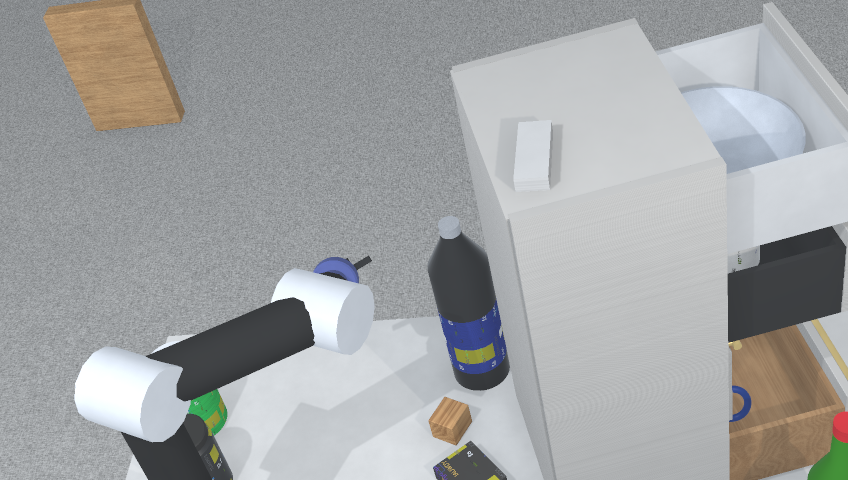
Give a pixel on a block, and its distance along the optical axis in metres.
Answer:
(533, 156), 1.217 metres

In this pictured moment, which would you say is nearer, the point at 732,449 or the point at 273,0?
the point at 732,449

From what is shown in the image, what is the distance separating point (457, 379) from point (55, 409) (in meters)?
1.48

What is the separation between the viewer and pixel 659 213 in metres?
1.21

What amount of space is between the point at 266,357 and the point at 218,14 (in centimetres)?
294.6

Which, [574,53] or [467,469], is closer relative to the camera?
[574,53]

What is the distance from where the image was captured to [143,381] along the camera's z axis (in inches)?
51.99

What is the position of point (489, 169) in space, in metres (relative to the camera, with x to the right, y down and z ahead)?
(0.069, -0.074, 1.243)

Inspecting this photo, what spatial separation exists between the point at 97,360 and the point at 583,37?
2.210ft

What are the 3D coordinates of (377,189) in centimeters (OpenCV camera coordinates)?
(-13.0, -14.1, 331.0)

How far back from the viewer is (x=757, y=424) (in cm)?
165.8

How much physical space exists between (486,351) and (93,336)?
1.64 metres

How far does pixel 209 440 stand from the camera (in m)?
1.69

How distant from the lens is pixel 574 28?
3.70 metres

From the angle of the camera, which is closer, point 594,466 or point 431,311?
point 594,466

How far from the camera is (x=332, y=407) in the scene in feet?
6.04

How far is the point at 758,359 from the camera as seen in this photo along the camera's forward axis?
1.74 meters

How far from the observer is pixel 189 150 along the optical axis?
3.60 meters
